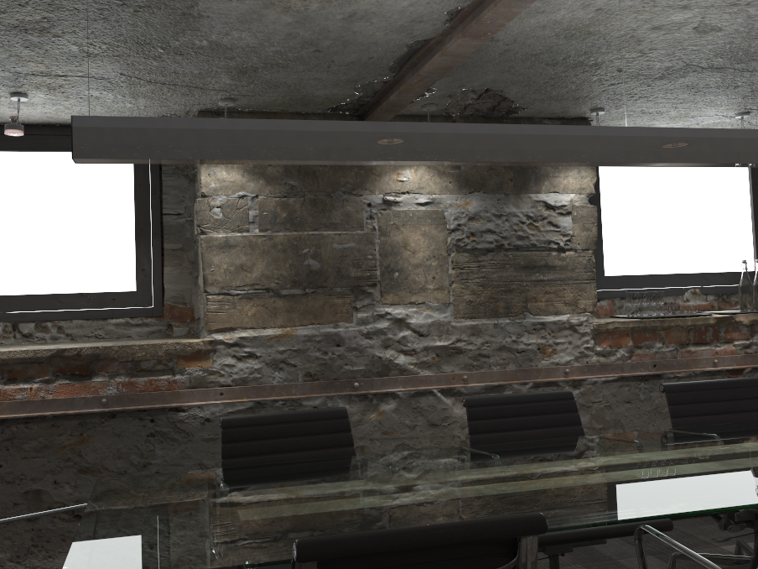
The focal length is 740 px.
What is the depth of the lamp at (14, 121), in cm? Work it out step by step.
Edge pixels: (18, 90), (13, 136)
Actual size ≈ 19.6 cm
Apparent size = √((18 - 13)² + (136 - 90)²) = 46 px
Depth = focal length × actual size / apparent size = 740 × 19.6 / 46 = 315.3 cm
